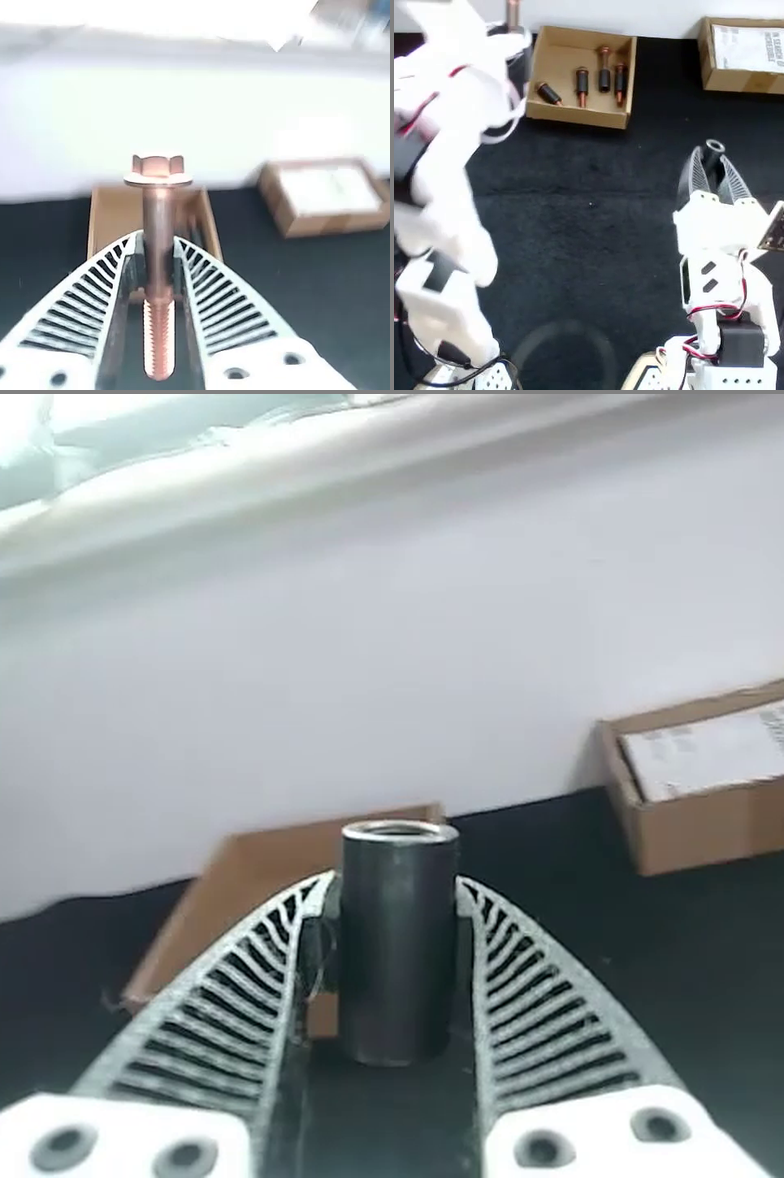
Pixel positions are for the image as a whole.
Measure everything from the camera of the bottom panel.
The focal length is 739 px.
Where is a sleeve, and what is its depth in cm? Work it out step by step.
Location: (399, 941)
Edge pixels: (325, 944), (458, 944)
Span in pixels = 458 - 325 = 133 px
True span: about 2.2 cm
Depth = focal length * true span / span in pixels = 739 * 2.2 / 133 = 12.2 cm
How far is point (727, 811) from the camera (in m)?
0.41
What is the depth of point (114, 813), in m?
0.55
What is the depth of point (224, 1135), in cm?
7.4
